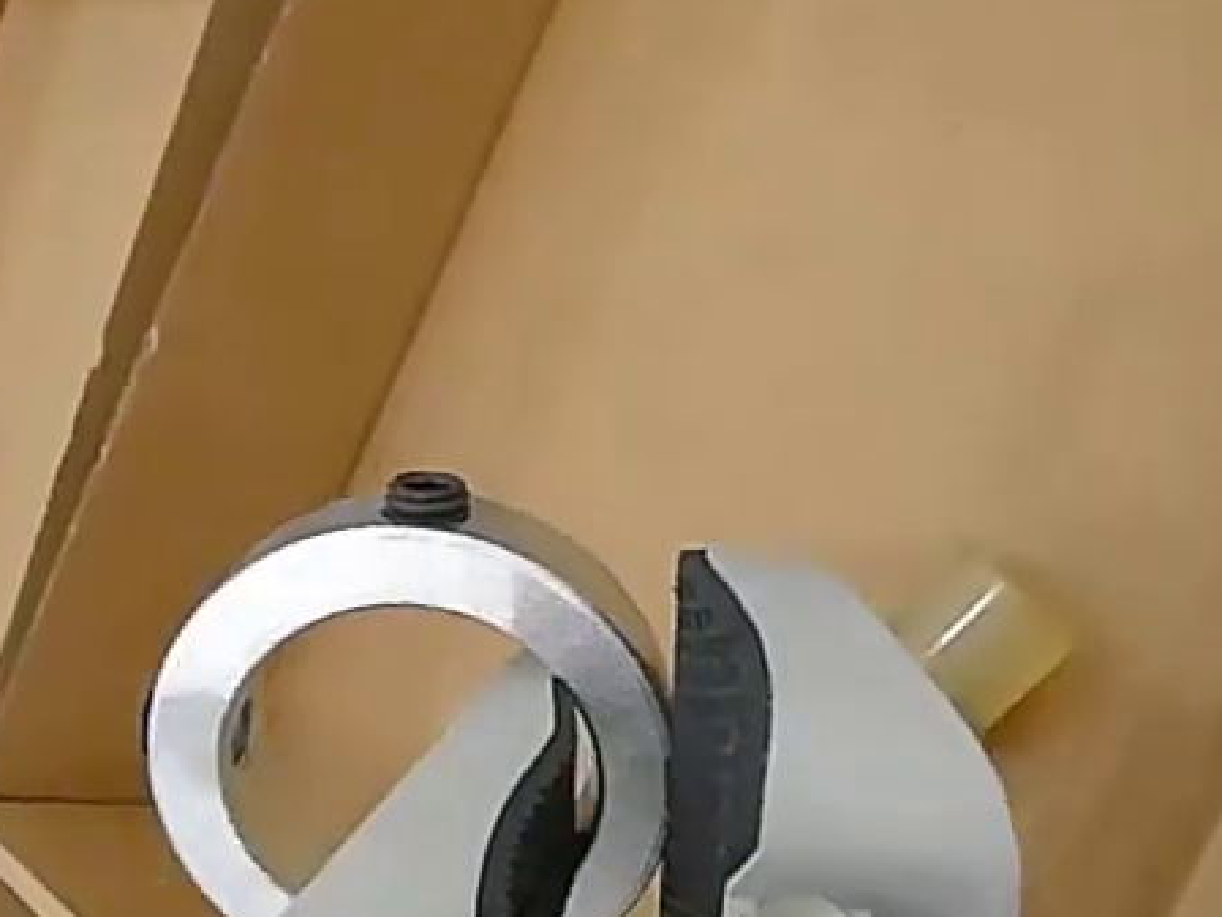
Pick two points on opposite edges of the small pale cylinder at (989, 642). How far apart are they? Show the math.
Real span: about 2.5 cm
Opposite edges: (939, 582), (1033, 696)
Apparent span = sqrt((1033 - 939)^2 + (696 - 582)^2) = 148 px
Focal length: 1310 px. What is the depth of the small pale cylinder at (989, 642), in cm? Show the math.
Distance from the camera = focal length * real span / apparent span = 1310 * 2.5 / 148 = 22.1 cm
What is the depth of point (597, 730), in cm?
12.5
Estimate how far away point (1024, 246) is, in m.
0.236
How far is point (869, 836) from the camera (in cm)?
9.7
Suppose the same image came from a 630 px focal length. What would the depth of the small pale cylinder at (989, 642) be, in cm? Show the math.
Distance from the camera = focal length * real span / apparent span = 630 * 2.5 / 148 = 10.6 cm
